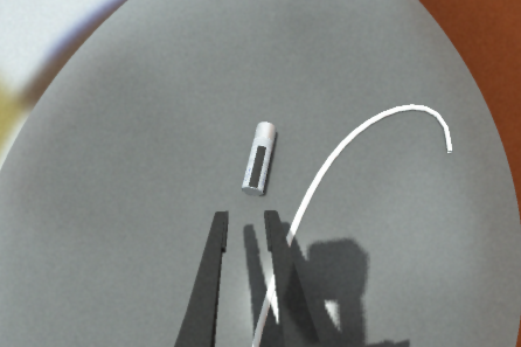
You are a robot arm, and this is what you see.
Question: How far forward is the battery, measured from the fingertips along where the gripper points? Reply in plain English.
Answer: The remaining forward travel before the fingers are even with the battery is 48 mm.

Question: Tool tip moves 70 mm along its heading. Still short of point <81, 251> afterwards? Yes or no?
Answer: No

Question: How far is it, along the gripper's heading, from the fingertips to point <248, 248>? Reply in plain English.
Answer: The forward distance from the fingertips along the approach axis to point <248, 248> is 13 mm.

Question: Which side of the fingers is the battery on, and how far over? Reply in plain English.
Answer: Measured sideways from the fingers, the position of the battery is 9 mm to the right.

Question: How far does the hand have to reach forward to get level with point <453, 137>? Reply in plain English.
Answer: Point <453, 137> lies ahead of the gripper tips, along the gripper axis, by 35 mm.

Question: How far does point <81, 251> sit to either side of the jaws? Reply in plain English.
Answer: Seen from the wrist camera, point <81, 251> is offset from the fingertips by 148 mm to the left.

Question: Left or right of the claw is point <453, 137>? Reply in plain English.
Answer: In the photo, point <453, 137> is found to the right of the gripper.

